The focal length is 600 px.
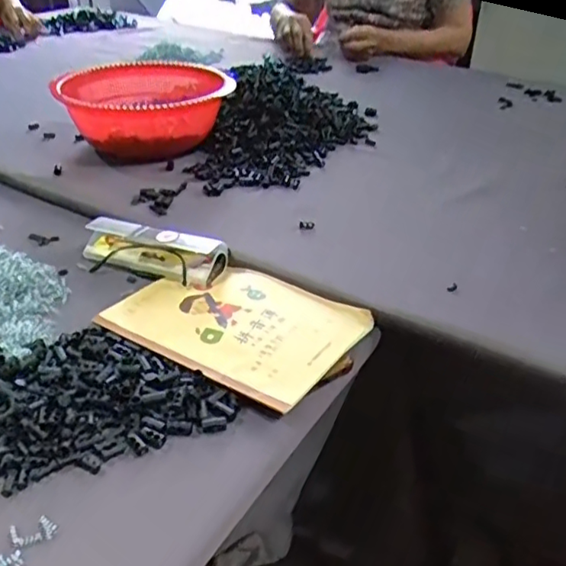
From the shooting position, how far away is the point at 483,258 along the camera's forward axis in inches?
35.59

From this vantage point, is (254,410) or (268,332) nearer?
(254,410)

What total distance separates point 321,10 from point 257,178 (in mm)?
1031

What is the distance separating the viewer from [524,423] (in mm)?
525

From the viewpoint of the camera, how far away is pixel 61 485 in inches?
15.72

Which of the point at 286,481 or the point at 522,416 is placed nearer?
the point at 522,416

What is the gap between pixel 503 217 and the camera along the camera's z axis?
0.836 meters

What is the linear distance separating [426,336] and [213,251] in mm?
227

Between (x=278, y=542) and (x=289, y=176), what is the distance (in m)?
0.456

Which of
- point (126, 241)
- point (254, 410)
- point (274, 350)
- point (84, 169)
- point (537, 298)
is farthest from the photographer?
point (537, 298)

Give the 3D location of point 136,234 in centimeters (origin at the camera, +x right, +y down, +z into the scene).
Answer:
(-15.2, -5.0, 62.0)

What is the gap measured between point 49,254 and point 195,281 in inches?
7.34

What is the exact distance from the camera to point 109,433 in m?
0.430

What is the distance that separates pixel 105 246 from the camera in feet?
2.127

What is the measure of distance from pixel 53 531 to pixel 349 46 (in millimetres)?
1315

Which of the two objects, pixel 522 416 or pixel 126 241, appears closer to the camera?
pixel 522 416

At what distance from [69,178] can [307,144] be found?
12.87 inches

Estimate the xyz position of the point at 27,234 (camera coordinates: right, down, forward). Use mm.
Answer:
(-293, -56, 689)

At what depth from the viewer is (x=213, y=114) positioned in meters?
0.846

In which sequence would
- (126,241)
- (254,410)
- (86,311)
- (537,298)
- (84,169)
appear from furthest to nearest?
(537,298) → (84,169) → (126,241) → (86,311) → (254,410)

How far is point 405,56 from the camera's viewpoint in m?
1.250

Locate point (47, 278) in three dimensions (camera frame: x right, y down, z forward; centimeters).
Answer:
(-23.3, -0.5, 59.5)

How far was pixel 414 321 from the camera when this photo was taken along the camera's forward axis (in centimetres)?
52.4
